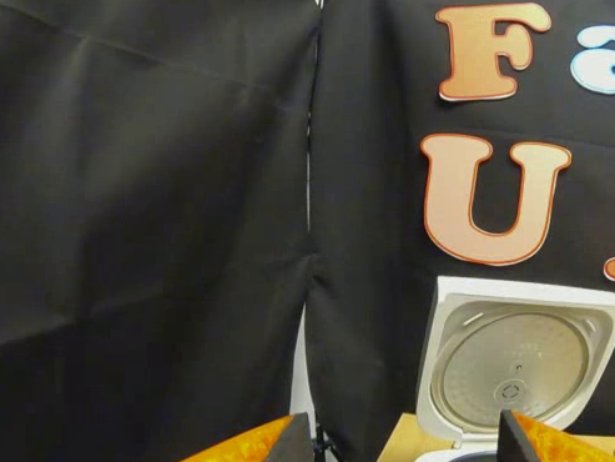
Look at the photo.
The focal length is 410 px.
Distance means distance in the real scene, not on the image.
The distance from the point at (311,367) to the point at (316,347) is 7.0 centimetres.
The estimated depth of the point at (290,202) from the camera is 95.5 centimetres.
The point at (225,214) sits 74.4 centimetres from the camera.
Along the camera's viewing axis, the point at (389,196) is 94.9 centimetres out.
